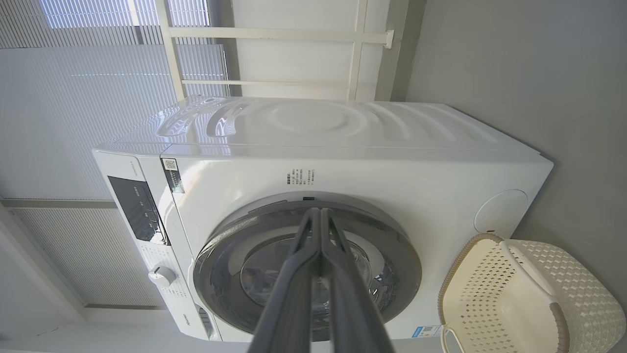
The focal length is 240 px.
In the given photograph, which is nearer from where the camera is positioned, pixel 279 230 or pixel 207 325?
pixel 279 230

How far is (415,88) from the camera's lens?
94.0 cm

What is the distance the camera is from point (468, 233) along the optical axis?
0.466m

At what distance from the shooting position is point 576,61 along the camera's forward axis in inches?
14.74

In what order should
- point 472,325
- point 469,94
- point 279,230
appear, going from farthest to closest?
point 469,94 → point 472,325 → point 279,230

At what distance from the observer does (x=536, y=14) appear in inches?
17.43

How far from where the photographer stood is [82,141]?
1127 millimetres

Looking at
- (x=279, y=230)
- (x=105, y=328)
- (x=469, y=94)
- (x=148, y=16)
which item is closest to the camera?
(x=279, y=230)

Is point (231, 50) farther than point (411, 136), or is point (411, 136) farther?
point (231, 50)

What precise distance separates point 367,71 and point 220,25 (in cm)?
65.4

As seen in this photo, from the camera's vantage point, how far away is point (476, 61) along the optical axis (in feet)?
2.036

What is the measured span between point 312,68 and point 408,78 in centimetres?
40.8

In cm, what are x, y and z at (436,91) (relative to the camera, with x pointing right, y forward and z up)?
(41.6, 80.4, 28.6)

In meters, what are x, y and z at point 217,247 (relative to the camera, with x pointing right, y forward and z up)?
(-0.163, 0.403, -0.120)

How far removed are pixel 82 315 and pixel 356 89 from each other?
2.325 meters

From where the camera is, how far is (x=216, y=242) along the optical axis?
1.310 feet

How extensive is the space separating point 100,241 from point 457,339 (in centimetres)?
179.2

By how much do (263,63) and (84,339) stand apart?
2065 millimetres

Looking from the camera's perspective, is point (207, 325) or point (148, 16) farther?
point (148, 16)

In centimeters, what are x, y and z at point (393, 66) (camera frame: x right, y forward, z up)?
(32.8, 97.6, 44.9)

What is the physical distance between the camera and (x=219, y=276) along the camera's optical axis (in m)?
0.454

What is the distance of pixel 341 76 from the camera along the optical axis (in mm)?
1078

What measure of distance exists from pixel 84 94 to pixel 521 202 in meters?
1.591
